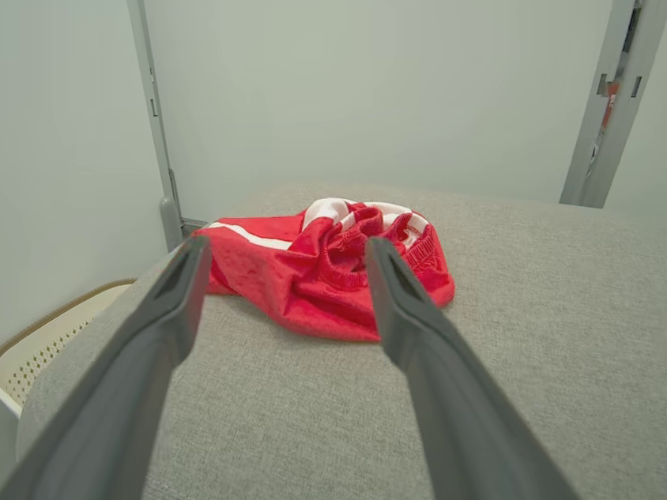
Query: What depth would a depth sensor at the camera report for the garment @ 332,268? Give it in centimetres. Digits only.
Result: 31.4
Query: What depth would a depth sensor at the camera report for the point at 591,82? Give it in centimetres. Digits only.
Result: 72.4
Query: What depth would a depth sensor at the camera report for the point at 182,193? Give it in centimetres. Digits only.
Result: 108.9
